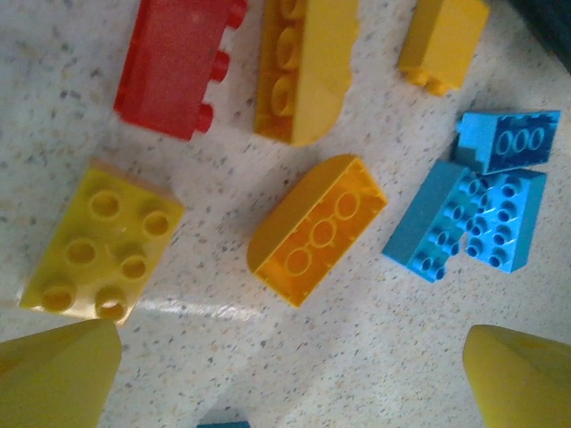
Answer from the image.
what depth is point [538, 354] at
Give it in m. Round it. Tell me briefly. It's about 0.07 m away.
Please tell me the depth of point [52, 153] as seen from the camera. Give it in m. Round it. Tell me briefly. Roughly 0.11 m.
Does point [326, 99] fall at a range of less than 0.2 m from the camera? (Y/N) Y
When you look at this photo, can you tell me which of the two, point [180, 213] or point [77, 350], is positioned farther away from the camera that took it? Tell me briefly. Farther: point [180, 213]
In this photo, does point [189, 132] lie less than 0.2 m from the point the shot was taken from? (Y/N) Y
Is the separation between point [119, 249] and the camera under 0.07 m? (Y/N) N
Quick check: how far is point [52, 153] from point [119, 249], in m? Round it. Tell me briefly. Looks like 0.04 m.
